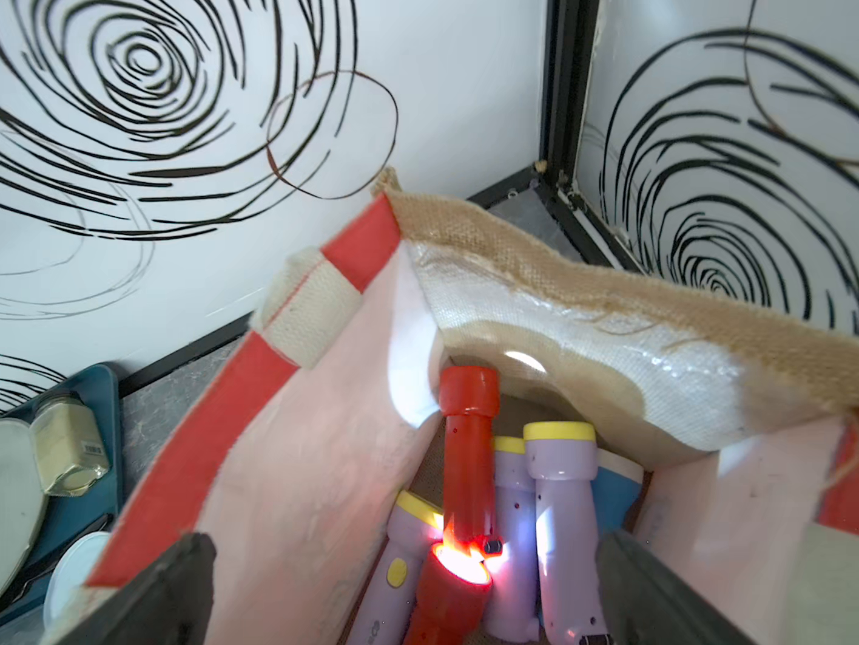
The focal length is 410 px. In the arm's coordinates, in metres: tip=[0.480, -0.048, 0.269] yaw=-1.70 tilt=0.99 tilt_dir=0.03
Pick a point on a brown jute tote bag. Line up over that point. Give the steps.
Brown jute tote bag: at (530, 261)
Spot straight below the gripper: (479, 560)
Error right in the image ≈ 0.039 m
Error up in the image ≈ 0.087 m
Image right, in the arm's axes = (cos(yaw), sin(yaw)) = (cos(-1.70), sin(-1.70)) = (-0.129, -0.992)
Image up, in the arm's axes = (-sin(yaw), cos(yaw)) = (0.992, -0.129)
Move = error right × image right + error up × image up = 0.039 × (-0.129, -0.992) + 0.087 × (0.992, -0.129) = (0.081, -0.050) m
Goal = tip + move = (0.480, -0.048) + (0.081, -0.050) = (0.561, -0.098) m
Distance to move = √(0.081² + (-0.050)²) = 0.095 m
Lined up before the move (within 0.02 m)? 0.095 ≥ 0.02, so no
